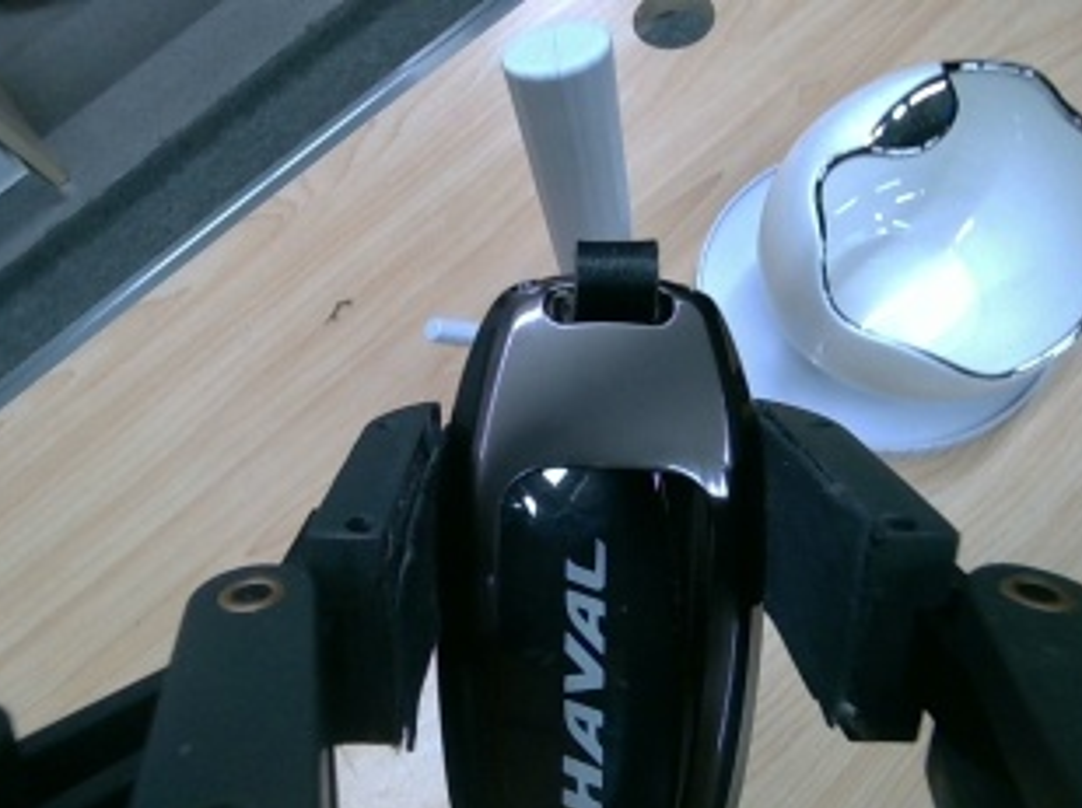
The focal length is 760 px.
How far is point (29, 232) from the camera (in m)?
1.295
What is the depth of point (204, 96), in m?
1.361
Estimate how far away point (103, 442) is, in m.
0.430
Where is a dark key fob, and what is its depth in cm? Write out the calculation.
Position in the image: (604, 526)
Edge pixels: (442, 542), (761, 542)
Span in pixels = 761 - 442 = 319 px
Actual span ≈ 4.0 cm
Depth = focal length * actual span / span in pixels = 760 * 4.0 / 319 = 9.5 cm
